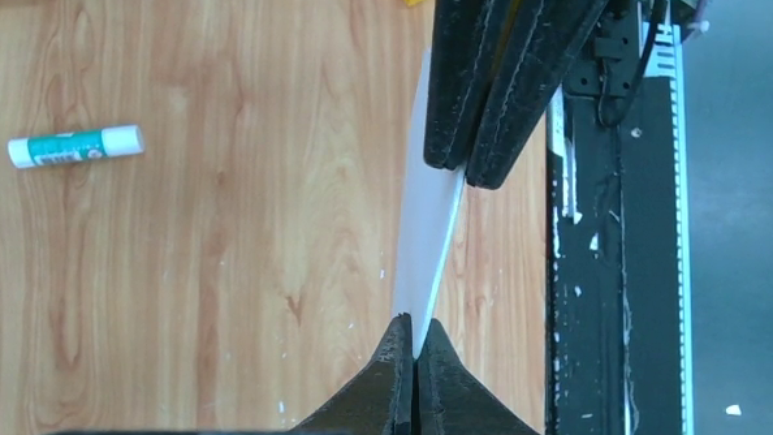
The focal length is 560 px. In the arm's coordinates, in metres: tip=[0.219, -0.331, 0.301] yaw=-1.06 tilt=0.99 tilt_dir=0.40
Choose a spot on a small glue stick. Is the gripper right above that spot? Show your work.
Small glue stick: pixel (117, 141)
Spot straight below the gripper: (353, 320)
Error right in the image ≈ -0.167 m
Error up in the image ≈ 0.123 m
Image right, in the arm's axes = (cos(yaw), sin(yaw)) = (cos(-1.06), sin(-1.06)) = (0.489, -0.872)
Image up, in the arm's axes = (-sin(yaw), cos(yaw)) = (0.872, 0.489)
Move = error right × image right + error up × image up = -0.167 × (0.489, -0.872) + 0.123 × (0.872, 0.489) = (0.026, 0.206) m
Target = tip + move = (0.219, -0.331) + (0.026, 0.206) = (0.245, -0.125) m
Distance to move = √(0.026² + 0.206²) = 0.208 m
Lined up (within 0.02 m)? 0.208 ≥ 0.02, so no
